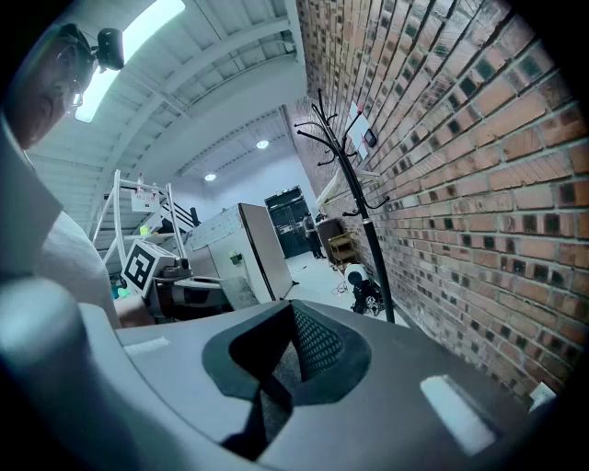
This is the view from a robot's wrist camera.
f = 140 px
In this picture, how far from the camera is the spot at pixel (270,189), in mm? 6035 mm
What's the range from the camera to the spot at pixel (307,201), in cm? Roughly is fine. 582 cm
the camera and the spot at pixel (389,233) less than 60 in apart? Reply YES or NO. YES
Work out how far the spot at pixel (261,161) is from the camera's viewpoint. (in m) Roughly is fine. 6.02 m
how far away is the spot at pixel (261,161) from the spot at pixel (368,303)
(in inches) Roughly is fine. 265 in
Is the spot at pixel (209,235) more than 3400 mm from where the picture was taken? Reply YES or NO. NO
